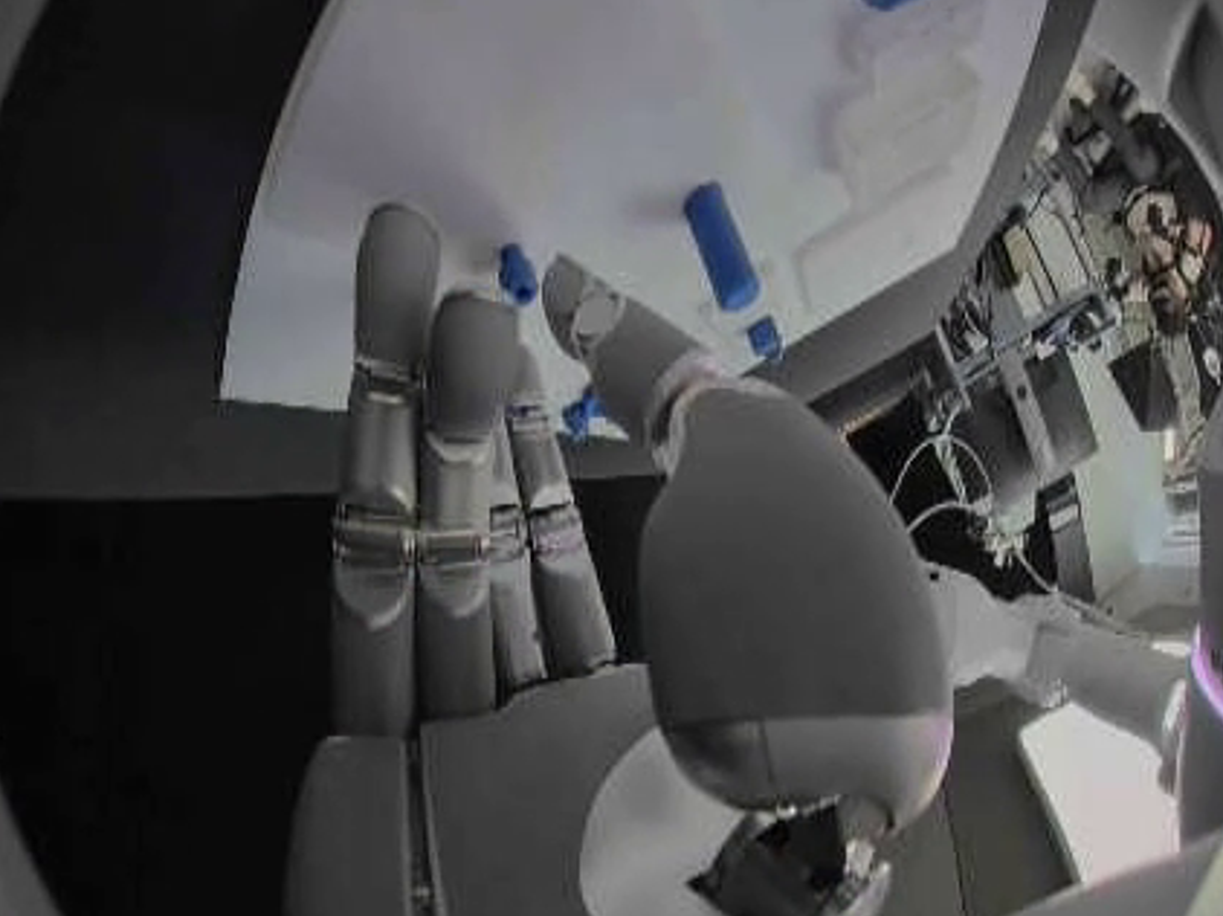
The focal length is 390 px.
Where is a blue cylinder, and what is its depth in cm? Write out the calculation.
Location: (723, 250)
Edge pixels: (697, 190), (744, 305)
Span in the image = sqrt((744 - 697)**2 + (305 - 190)**2) = 124 px
Physical span ~ 4.0 cm
Depth = focal length * physical span / span in the image = 390 * 4.0 / 124 = 12.6 cm
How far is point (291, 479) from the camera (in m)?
0.25
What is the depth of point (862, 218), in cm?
19.7
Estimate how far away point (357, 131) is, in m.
0.07
